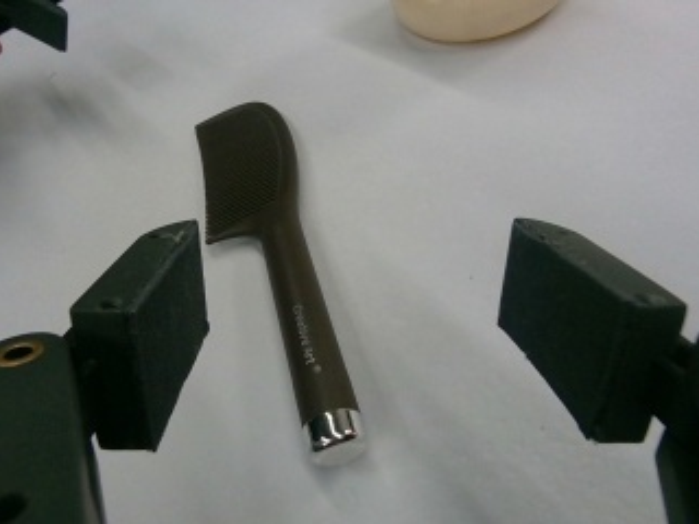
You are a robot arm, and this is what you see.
Is the silver cap seen at 335,433 thinner than 3 cm across? True or false?
true

To drag the silver cap seen at 335,433 across to the comb teeth seen at 241,158, does it go up or down in the image?
up

When the silver cap seen at 335,433 is moved over to the comb teeth seen at 241,158, does it end up farther from the camera or closer to it?
farther

